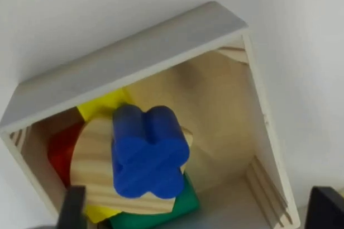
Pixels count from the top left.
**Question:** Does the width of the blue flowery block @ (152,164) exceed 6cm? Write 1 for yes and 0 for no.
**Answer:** 0

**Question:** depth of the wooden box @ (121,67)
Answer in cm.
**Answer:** Along the camera's viewing axis, the wooden box @ (121,67) is 21.2cm out.

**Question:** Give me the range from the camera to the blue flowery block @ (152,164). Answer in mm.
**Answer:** The blue flowery block @ (152,164) appears at a camera distance of 205mm.

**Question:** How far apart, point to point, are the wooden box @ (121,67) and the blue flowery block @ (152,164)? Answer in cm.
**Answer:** A string stretched from the wooden box @ (121,67) to the blue flowery block @ (152,164) would measure 5.3cm.

